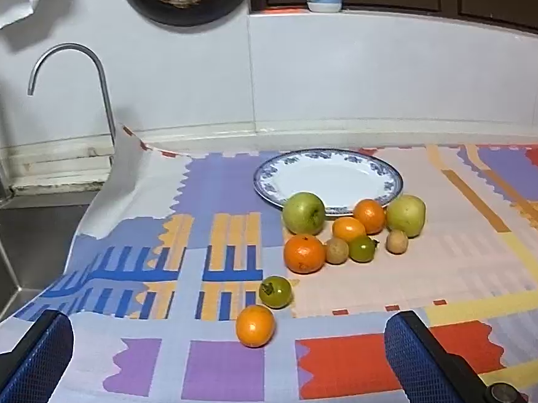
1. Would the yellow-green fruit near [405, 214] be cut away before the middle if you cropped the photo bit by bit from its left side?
no
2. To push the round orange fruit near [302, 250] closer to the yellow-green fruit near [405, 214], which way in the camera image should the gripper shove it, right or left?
right
